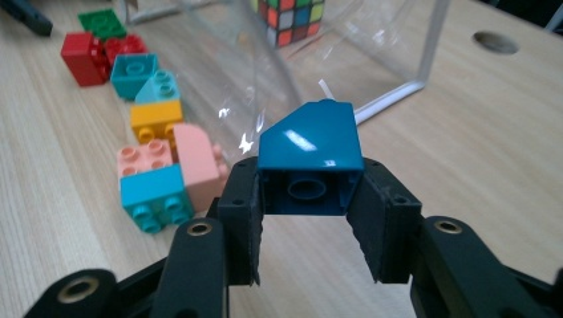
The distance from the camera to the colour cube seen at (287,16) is 0.273 m.
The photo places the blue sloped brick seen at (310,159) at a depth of 0.089 m.
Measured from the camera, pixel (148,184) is 0.154 m away.
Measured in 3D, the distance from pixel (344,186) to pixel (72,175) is 0.185 m.
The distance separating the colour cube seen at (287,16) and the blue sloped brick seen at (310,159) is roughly 0.228 m.
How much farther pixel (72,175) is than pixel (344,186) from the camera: 0.092 m.
